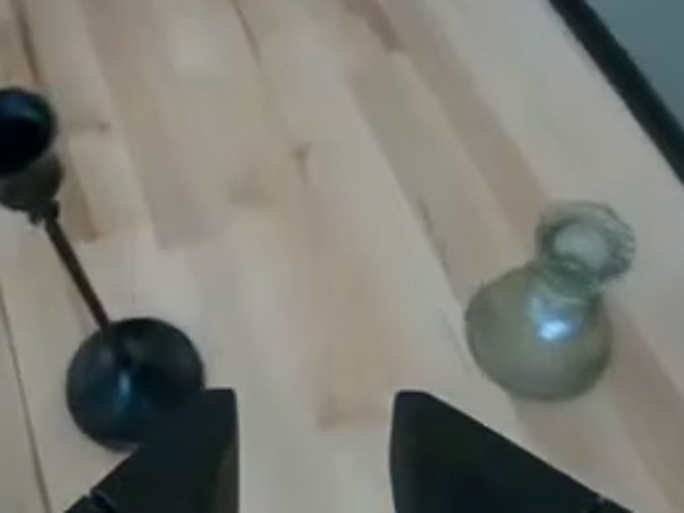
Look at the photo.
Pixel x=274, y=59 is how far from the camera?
52.4 cm

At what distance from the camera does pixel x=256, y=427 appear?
40.9 cm

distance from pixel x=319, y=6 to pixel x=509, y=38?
11.9 cm

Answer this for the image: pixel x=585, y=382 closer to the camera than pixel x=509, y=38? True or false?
true

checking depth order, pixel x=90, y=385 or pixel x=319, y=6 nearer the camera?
pixel x=90, y=385

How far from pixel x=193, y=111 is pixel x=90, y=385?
18.2 cm

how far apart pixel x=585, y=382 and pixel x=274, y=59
26.0 cm

